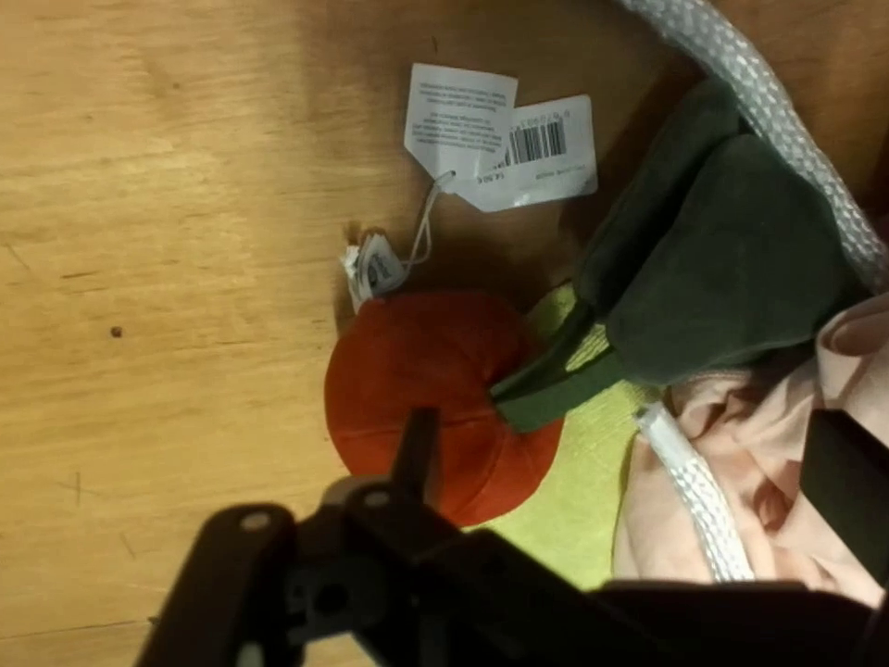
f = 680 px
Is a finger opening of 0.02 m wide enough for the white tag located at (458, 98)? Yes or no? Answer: No.
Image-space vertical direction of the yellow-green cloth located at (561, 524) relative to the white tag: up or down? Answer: Down.
